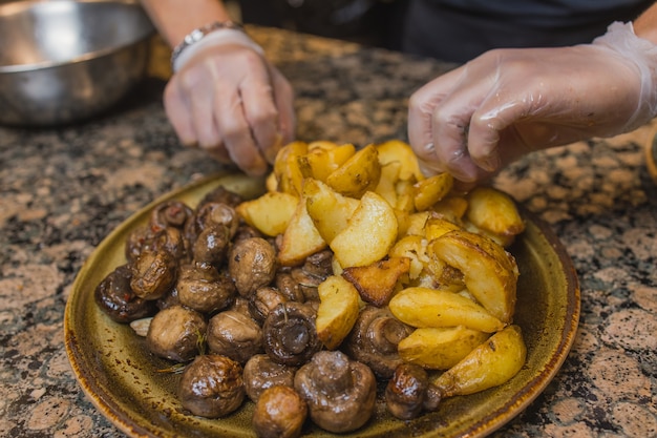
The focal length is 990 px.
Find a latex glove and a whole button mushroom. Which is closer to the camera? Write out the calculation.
Latex glove: at (231, 103), depth ≈ 74.7 cm
Whole button mushroom: at (337, 391), depth ≈ 54.7 cm
Depths: 54.7 < 74.7
Closer: whole button mushroom
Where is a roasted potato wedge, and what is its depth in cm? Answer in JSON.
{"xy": [441, 310], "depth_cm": 57.4}
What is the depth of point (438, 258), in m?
0.593
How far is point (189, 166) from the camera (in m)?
0.864
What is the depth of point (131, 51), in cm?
89.8
